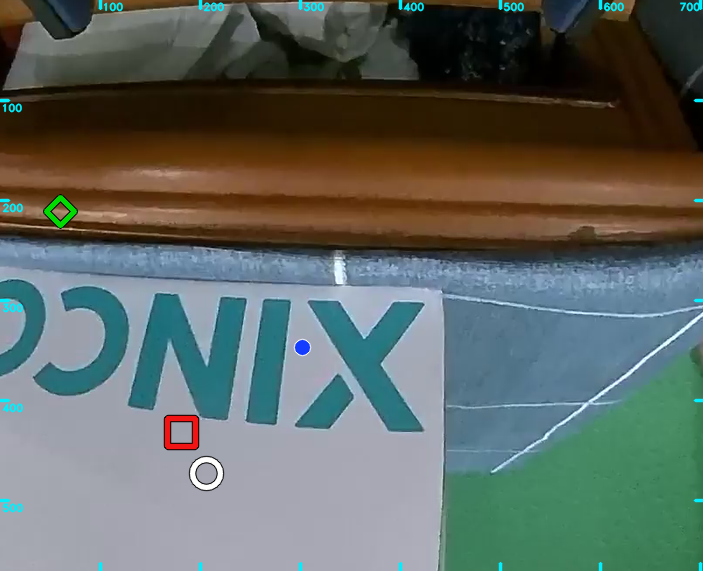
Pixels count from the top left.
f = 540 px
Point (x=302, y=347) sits 15 cm from the camera.
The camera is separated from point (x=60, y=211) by 15 cm.
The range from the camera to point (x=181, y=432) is 14 cm.
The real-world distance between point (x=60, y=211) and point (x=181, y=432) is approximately 8 cm.
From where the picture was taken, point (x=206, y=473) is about 14 cm away.
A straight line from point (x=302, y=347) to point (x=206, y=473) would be 4 cm long.
